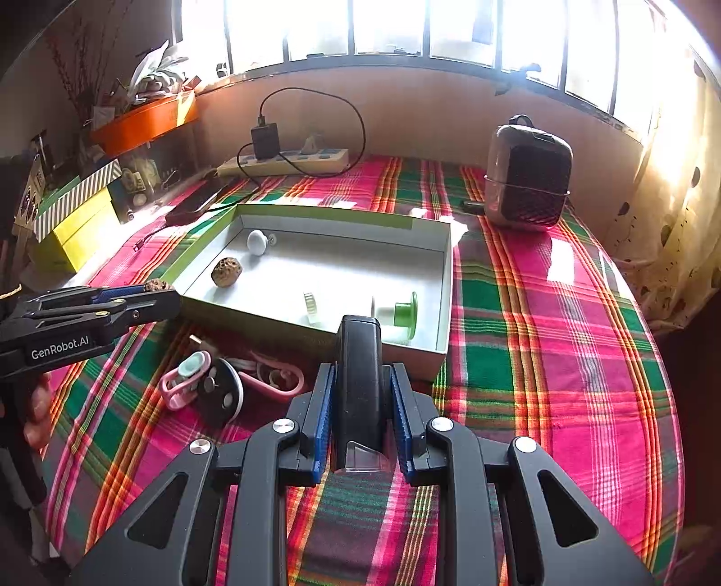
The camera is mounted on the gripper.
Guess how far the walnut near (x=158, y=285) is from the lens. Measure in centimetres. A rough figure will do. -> 15 cm from the camera.
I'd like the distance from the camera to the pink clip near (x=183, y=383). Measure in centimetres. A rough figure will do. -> Estimated at 15 cm.
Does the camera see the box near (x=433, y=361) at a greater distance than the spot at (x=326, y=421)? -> Yes.
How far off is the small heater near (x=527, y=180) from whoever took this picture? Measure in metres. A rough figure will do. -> Maybe 0.25 m.
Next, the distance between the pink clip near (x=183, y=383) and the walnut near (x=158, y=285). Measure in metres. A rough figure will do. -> 0.07 m
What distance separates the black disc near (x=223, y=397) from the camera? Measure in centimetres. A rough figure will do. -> 15 cm, roughly.
